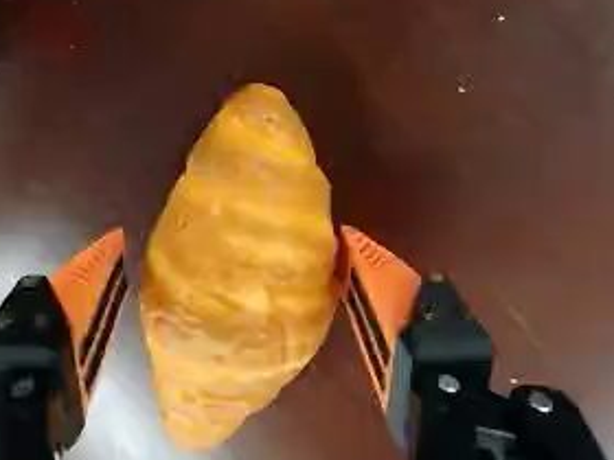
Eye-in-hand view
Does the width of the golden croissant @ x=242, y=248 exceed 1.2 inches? yep
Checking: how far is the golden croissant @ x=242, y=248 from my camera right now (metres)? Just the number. 0.161
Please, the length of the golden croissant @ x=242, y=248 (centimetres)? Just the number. 11.7
